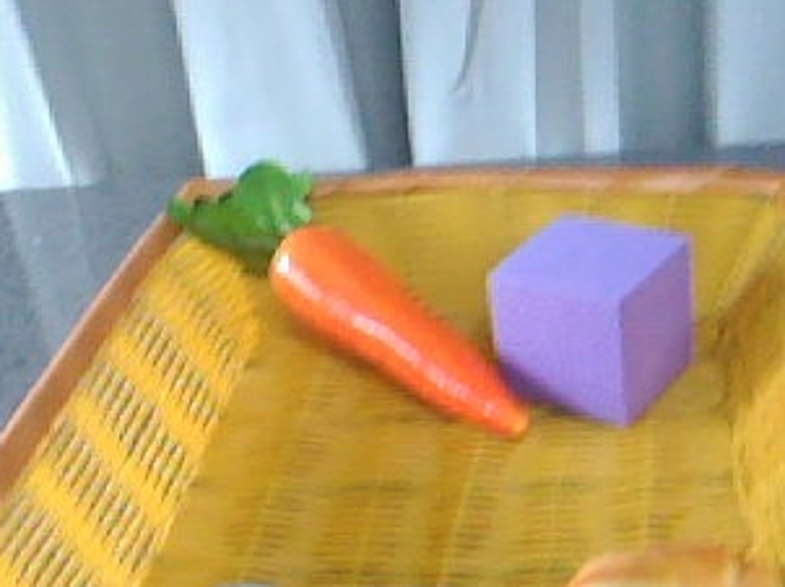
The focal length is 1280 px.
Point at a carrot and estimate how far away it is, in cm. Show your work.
Pixel: (328, 279)
Edge pixels: (329, 341), (388, 269)
Size in the image = √((388 - 329)² + (341 - 269)²) = 93 px
Physical size ≈ 4.0 cm
Depth = focal length · physical size / size in the image = 1280 · 4.0 / 93 = 55.1 cm
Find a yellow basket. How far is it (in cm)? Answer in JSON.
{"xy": [191, 453], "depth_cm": 51.8}
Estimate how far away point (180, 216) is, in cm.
57.6
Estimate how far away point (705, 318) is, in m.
0.570
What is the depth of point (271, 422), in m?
0.539
